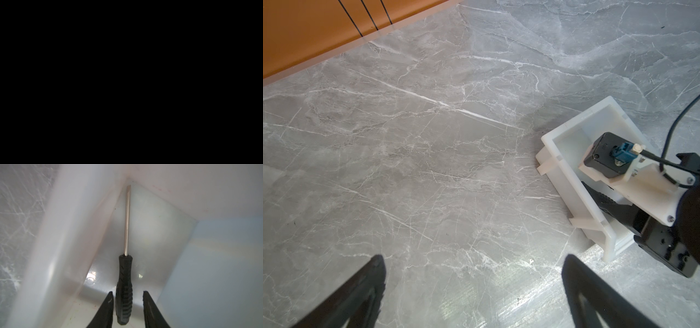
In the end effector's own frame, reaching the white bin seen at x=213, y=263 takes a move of 7.8 cm right, 3.5 cm up and 0.5 cm forward.
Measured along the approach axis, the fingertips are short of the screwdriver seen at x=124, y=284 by 1.0 cm.
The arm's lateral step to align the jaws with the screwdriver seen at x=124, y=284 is 0.3 cm left.
